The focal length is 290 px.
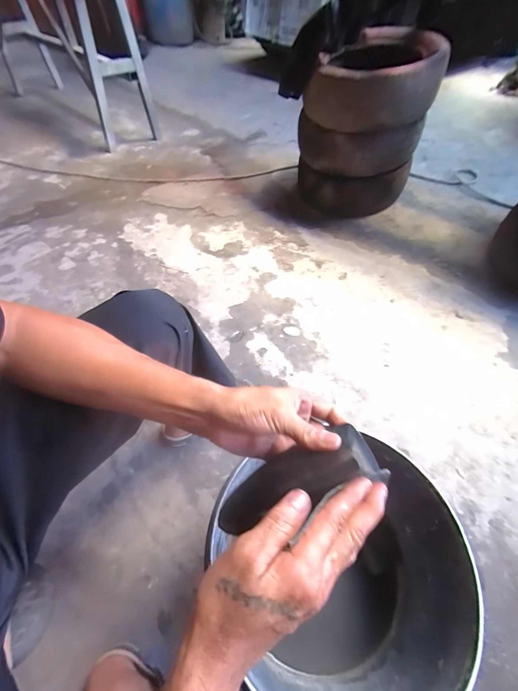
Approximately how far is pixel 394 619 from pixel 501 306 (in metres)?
1.120

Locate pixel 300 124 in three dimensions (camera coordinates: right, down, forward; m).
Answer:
(0.180, -0.965, 1.266)

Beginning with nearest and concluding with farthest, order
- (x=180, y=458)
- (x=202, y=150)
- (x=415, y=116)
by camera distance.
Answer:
(x=180, y=458), (x=415, y=116), (x=202, y=150)

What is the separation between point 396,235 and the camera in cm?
132.7

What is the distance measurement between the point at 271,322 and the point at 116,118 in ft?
7.233

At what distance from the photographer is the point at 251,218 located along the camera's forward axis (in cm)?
143.6

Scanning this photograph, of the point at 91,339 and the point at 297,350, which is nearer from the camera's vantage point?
the point at 91,339

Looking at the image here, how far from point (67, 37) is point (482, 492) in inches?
119.93

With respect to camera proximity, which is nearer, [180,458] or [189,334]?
[189,334]

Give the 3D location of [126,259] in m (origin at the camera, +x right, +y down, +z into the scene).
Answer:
(-0.564, -0.368, 1.238)

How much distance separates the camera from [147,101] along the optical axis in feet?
6.048

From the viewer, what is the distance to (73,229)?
1350mm

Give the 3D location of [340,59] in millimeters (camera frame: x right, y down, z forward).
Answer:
(342, -1203, 1224)

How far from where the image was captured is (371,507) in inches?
9.49

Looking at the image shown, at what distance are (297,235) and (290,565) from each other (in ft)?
4.422

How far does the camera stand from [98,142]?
187.3 centimetres

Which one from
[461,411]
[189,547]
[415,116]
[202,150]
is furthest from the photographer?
[202,150]

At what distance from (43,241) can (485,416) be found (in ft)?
5.910

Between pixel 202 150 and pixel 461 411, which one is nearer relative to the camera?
pixel 461 411

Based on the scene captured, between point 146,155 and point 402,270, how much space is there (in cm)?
171.7

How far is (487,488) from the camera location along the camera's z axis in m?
0.720

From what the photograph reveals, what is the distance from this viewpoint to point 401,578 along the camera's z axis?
1.464 ft

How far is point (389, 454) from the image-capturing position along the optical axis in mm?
412
